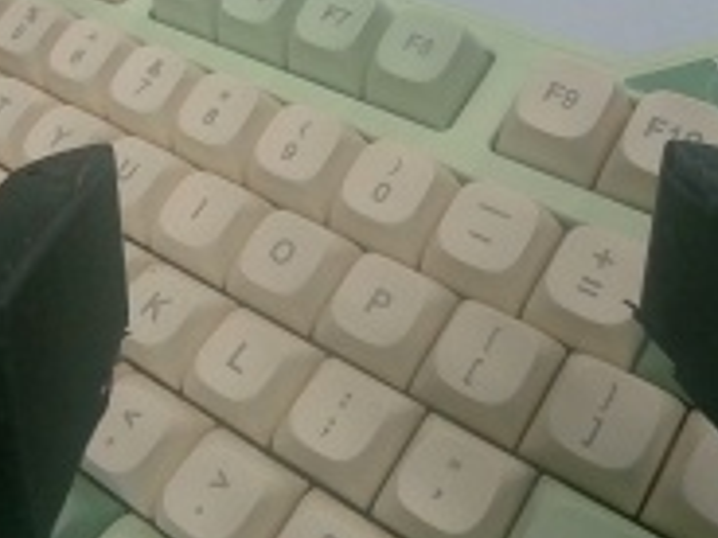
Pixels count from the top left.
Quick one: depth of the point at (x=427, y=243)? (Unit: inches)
Estimated at 5.6 inches.
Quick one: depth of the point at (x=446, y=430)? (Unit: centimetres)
It's 12.6 centimetres away.
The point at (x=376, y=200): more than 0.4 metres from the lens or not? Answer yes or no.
no
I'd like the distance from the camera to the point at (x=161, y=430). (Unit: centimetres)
13.2 centimetres, roughly.
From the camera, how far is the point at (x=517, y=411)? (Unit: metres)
Around 0.126 metres.
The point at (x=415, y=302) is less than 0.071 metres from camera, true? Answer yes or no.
no
